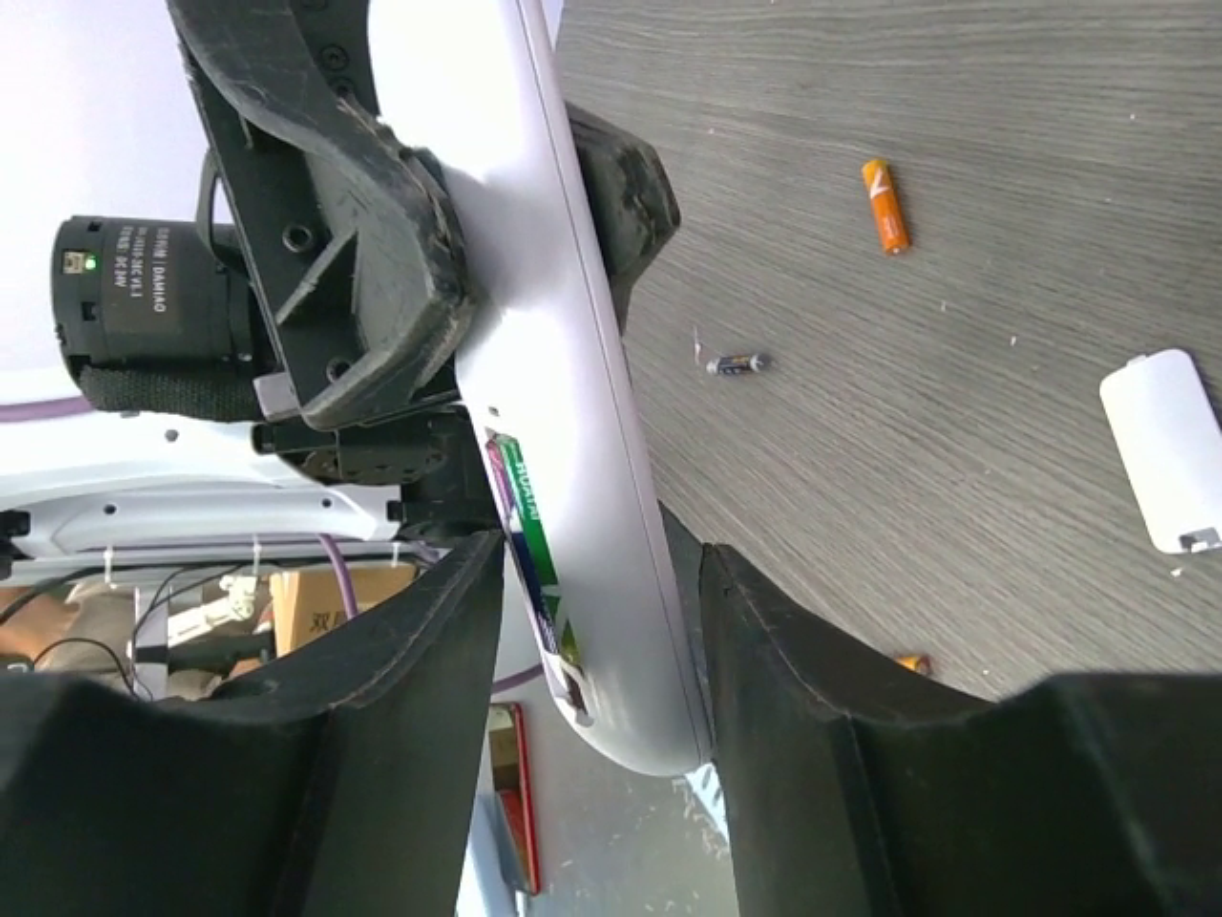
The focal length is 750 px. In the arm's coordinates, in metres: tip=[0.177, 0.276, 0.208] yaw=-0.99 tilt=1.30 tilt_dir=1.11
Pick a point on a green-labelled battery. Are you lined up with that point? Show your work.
Green-labelled battery: at (539, 554)
Where the gripper would land if lowered straight down: (1119, 546)
Gap right in the image ≈ 0.017 m (measured in the arm's xy plane; from this camera angle, the point appears left of the landing spot)
Gap up in the image ≈ -0.002 m
Image right, in the arm's axes = (cos(yaw), sin(yaw)) = (cos(-0.99), sin(-0.99)) = (0.549, -0.836)
Image up, in the arm's axes = (-sin(yaw), cos(yaw)) = (0.836, 0.549)
Move = gap right × image right + gap up × image up = 0.017 × (0.549, -0.836) + (-0.002) × (0.836, 0.549) = (0.008, -0.015) m
Goal = tip + move = (0.177, 0.276) + (0.008, -0.015) = (0.185, 0.261) m
Length of the move = √(0.008² + (-0.015)²) = 0.017 m
Lined up (within 0.02 m)? 0.017 < 0.02, so yes
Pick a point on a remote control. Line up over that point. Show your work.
Remote control: at (554, 344)
Where the gripper would land if lowered straight down: (1119, 546)
Gap right in the image ≈ 0.035 m (measured in the arm's xy plane; from this camera angle, the point appears left of the landing spot)
Gap up in the image ≈ 0.030 m
Image right, in the arm's axes = (cos(yaw), sin(yaw)) = (cos(-0.99), sin(-0.99)) = (0.549, -0.836)
Image up, in the arm's axes = (-sin(yaw), cos(yaw)) = (0.836, 0.549)
Move = gap right × image right + gap up × image up = 0.035 × (0.549, -0.836) + 0.030 × (0.836, 0.549) = (0.044, -0.013) m
Goal = tip + move = (0.177, 0.276) + (0.044, -0.013) = (0.221, 0.263) m
Length of the move = √(0.044² + (-0.013)²) = 0.046 m
Lined up to begin with (within 0.02 m)? 0.046 ≥ 0.02, so no
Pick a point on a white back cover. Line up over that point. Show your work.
White back cover: at (1163, 449)
Where the gripper would land if lowered straight down: (1119, 546)
Gap right in the image ≈ 0.016 m
Gap up in the image ≈ 0.030 m
Image right, in the arm's axes = (cos(yaw), sin(yaw)) = (cos(-0.99), sin(-0.99)) = (0.549, -0.836)
Image up, in the arm's axes = (-sin(yaw), cos(yaw)) = (0.836, 0.549)
Move = gap right × image right + gap up × image up = 0.016 × (0.549, -0.836) + 0.030 × (0.836, 0.549) = (0.034, 0.003) m
Goal = tip + move = (0.177, 0.276) + (0.034, 0.003) = (0.211, 0.279) m
Length of the move = √(0.034² + 0.003²) = 0.034 m
Lined up to begin with (within 0.02 m)? 0.034 ≥ 0.02, so no
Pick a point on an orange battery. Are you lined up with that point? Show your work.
Orange battery: at (881, 205)
Where the gripper would land if lowered straight down: (1119, 546)
Gap right in the image ≈ -0.078 m
Gap up in the image ≈ 0.142 m
Image right, in the arm's axes = (cos(yaw), sin(yaw)) = (cos(-0.99), sin(-0.99)) = (0.549, -0.836)
Image up, in the arm's axes = (-sin(yaw), cos(yaw)) = (0.836, 0.549)
Move = gap right × image right + gap up × image up = -0.078 × (0.549, -0.836) + 0.142 × (0.836, 0.549) = (0.076, 0.143) m
Goal = tip + move = (0.177, 0.276) + (0.076, 0.143) = (0.253, 0.419) m
Length of the move = √(0.076² + 0.143²) = 0.162 m
Lined up (within 0.02 m)? 0.162 ≥ 0.02, so no
